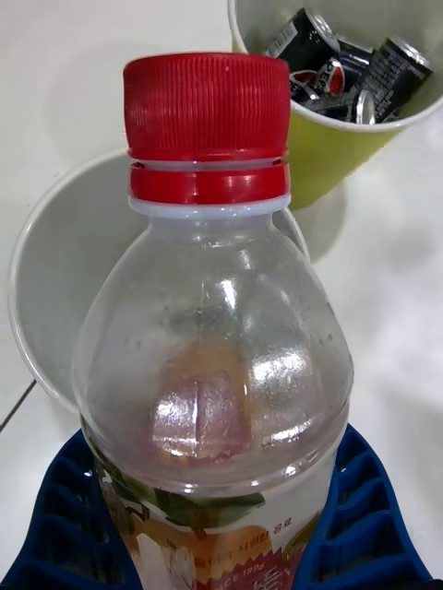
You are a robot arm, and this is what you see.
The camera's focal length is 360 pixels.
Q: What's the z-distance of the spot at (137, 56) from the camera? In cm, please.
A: 51.5 centimeters.
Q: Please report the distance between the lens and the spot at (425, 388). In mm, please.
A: About 483 millimeters.
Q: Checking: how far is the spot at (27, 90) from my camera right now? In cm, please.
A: Roughly 48.9 centimeters from the viewpoint.
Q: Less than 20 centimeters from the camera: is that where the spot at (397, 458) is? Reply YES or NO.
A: NO.
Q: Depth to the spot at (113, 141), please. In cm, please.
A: 48.8 centimeters.
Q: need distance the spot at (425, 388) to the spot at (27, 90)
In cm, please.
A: I'd say 67.3 centimeters.
